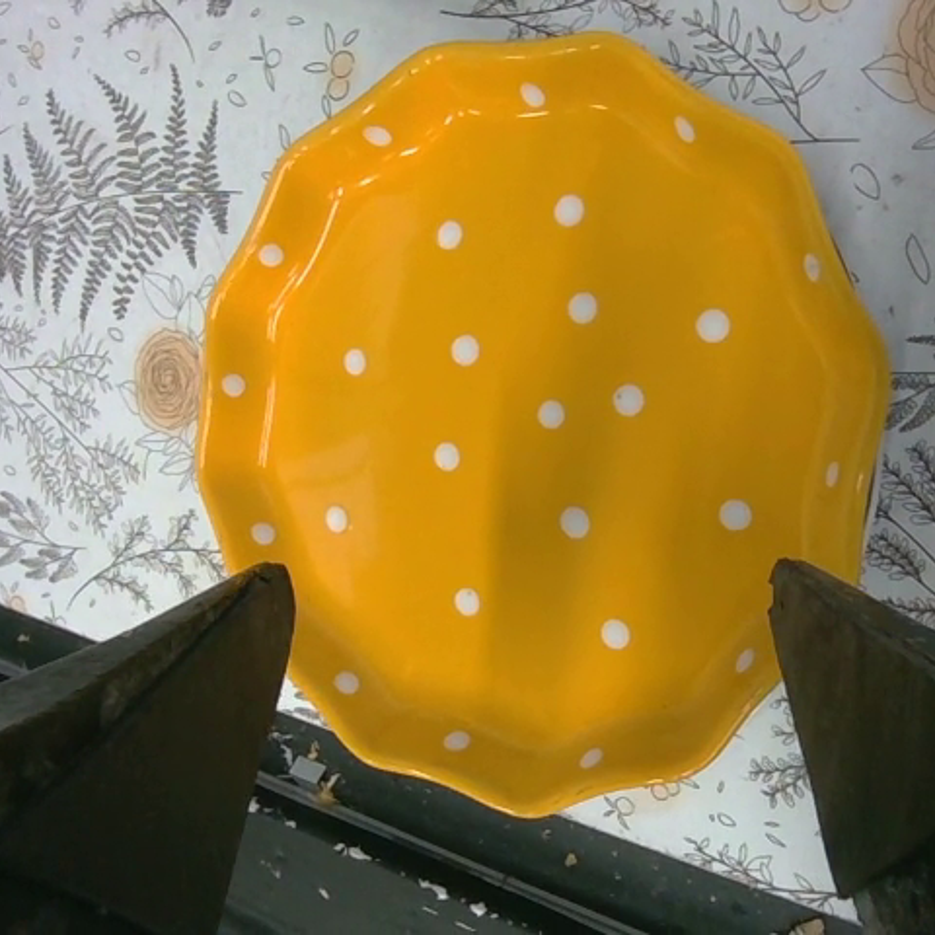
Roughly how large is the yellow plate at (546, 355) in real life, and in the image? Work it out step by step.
Actual size ≈ 19.1 cm
Edge pixels: (386, 78), (696, 768)
Size in pixels = √((696 - 386)² + (768 - 78)²) = 756 px
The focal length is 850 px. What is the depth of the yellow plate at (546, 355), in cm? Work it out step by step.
Distance = focal length × actual size / size in pixels = 850 × 19.1 / 756 = 21.5 cm
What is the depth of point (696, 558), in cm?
20.6
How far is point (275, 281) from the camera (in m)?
0.253
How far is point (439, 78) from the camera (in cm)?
21.8
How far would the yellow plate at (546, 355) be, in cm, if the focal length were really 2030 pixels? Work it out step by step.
Distance = focal length × actual size / size in pixels = 2030 × 19.1 / 756 = 51.3 cm
